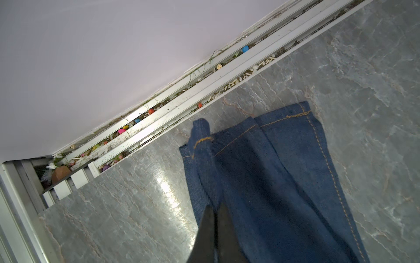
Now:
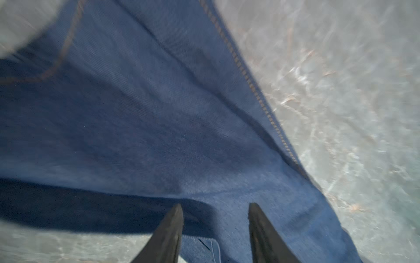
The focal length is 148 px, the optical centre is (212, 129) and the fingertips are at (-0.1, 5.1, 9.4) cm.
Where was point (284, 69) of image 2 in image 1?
[378, 205]
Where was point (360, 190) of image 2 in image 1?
out of view
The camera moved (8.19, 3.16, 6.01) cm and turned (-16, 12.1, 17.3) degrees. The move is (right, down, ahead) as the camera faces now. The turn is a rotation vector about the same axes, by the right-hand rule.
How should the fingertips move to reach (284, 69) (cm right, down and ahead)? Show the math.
Same point in image 1: (378, 205)
Lens distortion: small, but non-square pixels can throw off triangulation
Depth ≈ 15.3 cm
Right of the camera ≈ 7.5 cm
Down from the camera ≈ -5.8 cm
Offset = (right, down, depth) − fingertips = (7.5, -5.8, 15.3) − (-0.1, 5.1, 9.4) = (7.6, -10.9, 5.9) cm
Is that point where the fingertips would close? no
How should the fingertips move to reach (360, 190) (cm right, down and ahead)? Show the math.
Same point in image 1: out of view, so can't triangulate
Depth ≈ 21.3 cm
Right of the camera ≈ 21.5 cm
Down from the camera ≈ 8.2 cm
Offset = (right, down, depth) − fingertips = (21.5, 8.2, 21.3) − (-0.1, 5.1, 9.4) = (21.6, 3.1, 11.9) cm
Is that point where the fingertips would close? no
